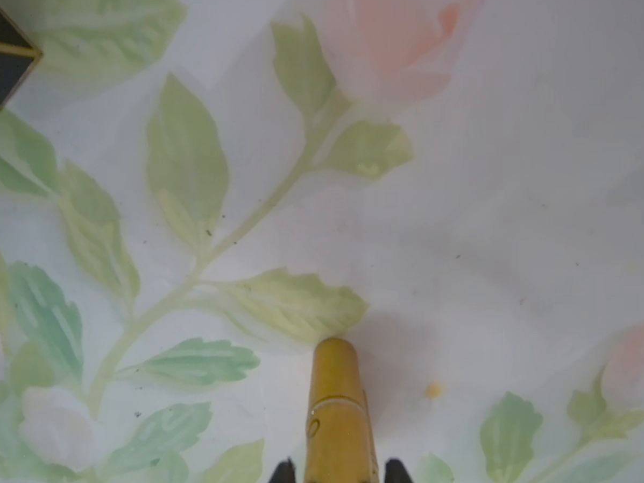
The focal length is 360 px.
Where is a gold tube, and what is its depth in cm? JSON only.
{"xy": [342, 480], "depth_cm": 9.0}
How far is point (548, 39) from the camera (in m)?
0.106
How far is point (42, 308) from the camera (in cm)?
13.5
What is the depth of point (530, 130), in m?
0.115
